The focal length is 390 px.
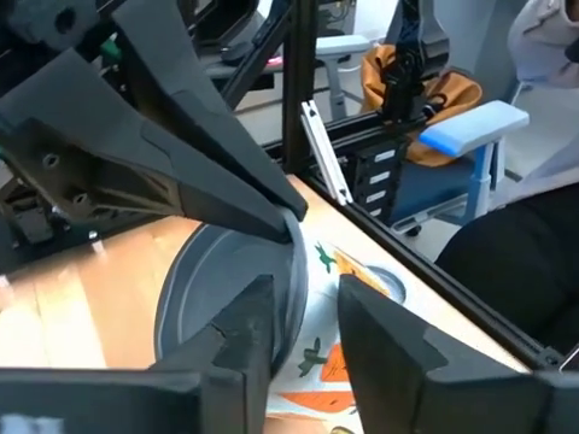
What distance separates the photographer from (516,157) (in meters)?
1.622

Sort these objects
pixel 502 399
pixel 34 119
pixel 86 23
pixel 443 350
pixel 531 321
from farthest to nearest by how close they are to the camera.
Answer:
pixel 531 321
pixel 86 23
pixel 34 119
pixel 443 350
pixel 502 399

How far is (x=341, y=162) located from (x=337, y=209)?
0.142 meters

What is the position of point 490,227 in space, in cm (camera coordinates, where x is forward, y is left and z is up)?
(68.9, -34.4, -1.8)

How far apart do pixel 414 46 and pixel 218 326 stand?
629 millimetres

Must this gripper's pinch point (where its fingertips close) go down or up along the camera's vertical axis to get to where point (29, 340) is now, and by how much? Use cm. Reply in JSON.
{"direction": "down", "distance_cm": 10.1}

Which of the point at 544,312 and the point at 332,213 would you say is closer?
the point at 332,213

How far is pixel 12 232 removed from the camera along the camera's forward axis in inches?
17.21

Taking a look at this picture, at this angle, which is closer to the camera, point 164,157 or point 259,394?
point 259,394

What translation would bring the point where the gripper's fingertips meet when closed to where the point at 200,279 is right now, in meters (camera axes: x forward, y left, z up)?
(0.047, 0.040, -0.005)

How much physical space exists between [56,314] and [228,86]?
1.045ft

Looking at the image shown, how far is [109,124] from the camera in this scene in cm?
10.5

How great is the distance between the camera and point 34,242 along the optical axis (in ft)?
1.440

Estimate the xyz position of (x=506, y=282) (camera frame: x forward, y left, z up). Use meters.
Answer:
(0.605, -0.326, -0.100)

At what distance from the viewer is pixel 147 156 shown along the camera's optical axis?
0.109 metres

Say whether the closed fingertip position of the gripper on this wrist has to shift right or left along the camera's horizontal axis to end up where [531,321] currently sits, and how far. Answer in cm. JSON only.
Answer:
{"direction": "right", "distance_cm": 34.2}

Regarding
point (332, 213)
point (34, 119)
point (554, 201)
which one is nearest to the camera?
point (34, 119)

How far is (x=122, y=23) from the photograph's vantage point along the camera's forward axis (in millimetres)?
108

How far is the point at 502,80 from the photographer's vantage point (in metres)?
1.142

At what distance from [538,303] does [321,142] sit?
0.392 meters

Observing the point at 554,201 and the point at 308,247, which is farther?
the point at 554,201

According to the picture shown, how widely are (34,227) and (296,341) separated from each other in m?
0.440

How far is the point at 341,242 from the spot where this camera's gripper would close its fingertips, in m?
0.381

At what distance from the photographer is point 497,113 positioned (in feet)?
2.868

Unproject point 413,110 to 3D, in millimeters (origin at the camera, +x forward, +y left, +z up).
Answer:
(680, -209, 182)

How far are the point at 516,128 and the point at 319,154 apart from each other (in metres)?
0.549

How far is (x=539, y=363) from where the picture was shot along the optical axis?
0.359 meters
